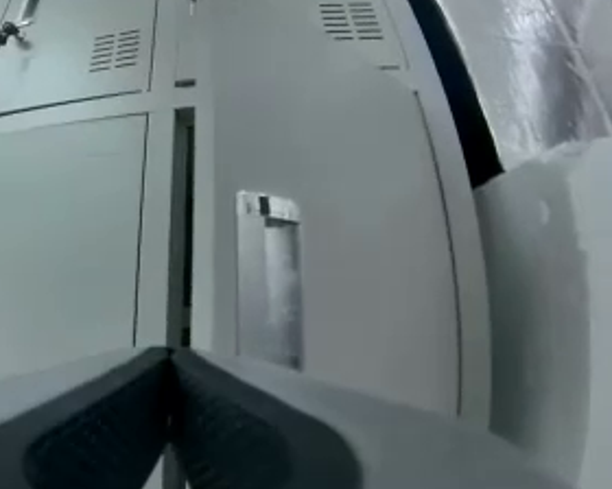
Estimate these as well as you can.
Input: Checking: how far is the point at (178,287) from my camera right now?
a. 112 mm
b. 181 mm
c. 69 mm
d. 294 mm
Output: d
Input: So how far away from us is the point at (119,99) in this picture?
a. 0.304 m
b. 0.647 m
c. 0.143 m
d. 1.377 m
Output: a
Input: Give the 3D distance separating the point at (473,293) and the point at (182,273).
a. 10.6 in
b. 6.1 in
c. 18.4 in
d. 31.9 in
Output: a
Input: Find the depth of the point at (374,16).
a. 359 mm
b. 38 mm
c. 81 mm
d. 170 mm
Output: a
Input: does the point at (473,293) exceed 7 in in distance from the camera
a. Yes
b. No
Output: a
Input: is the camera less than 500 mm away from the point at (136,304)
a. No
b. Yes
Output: b
